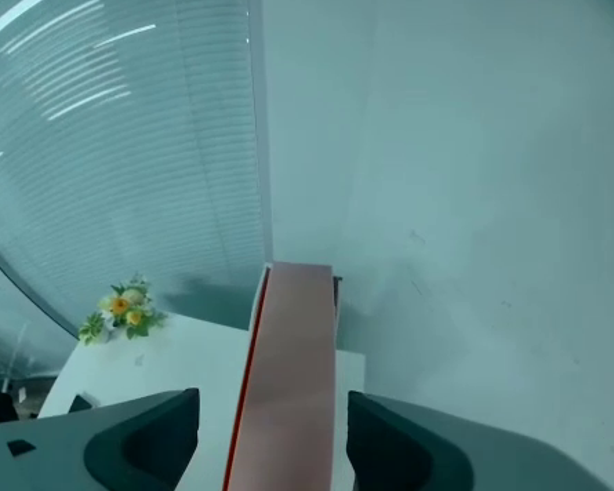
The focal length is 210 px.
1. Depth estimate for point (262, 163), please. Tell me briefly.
Somewhere near 59.7 centimeters.
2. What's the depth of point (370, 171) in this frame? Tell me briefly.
The camera is 55.8 centimeters from point (370, 171).
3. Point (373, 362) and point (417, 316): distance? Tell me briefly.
Estimated: 28.2 centimeters.
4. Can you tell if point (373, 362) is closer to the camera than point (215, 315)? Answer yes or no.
yes
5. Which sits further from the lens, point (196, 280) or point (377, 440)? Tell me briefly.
Point (196, 280) is further.
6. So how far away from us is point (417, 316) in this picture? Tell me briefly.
Depth: 44.9 centimeters.
